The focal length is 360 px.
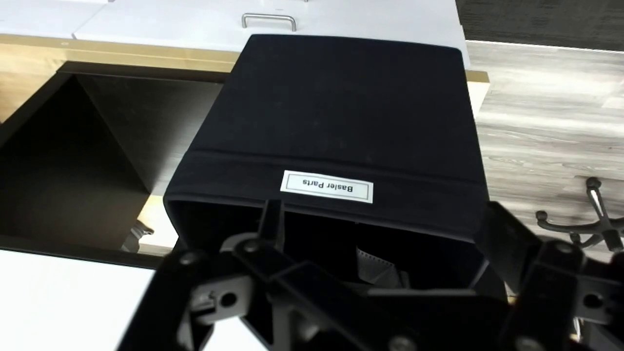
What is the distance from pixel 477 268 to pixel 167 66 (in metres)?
0.629

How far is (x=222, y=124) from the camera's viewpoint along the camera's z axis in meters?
0.414

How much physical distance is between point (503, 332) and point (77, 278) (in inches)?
18.75

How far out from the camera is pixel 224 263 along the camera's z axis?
11.4 cm

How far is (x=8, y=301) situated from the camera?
1.332ft

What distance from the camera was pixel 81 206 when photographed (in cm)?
74.9

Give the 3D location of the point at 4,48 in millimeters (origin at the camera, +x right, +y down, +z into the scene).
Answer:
(-622, -259, 720)

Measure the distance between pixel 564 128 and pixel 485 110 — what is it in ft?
1.364

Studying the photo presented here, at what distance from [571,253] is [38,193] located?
2.571 feet

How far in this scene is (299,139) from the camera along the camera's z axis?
0.396 meters

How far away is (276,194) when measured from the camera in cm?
34.0

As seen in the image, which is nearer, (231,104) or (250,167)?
(250,167)

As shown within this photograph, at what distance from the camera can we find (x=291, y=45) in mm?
538

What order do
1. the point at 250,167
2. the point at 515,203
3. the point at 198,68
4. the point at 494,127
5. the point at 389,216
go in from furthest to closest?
the point at 515,203
the point at 494,127
the point at 198,68
the point at 250,167
the point at 389,216

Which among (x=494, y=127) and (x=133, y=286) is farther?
(x=494, y=127)

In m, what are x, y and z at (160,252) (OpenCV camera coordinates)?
(-0.579, 0.286, 1.354)

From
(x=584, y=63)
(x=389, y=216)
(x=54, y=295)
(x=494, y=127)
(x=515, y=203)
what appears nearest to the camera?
(x=389, y=216)

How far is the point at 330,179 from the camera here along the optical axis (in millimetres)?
354

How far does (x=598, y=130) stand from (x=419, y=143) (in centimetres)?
187.0

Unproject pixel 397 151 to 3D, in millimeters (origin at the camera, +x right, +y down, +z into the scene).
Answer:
(90, -27, 386)

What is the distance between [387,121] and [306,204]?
0.508 feet

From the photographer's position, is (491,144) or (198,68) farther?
(491,144)

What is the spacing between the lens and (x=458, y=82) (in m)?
0.476
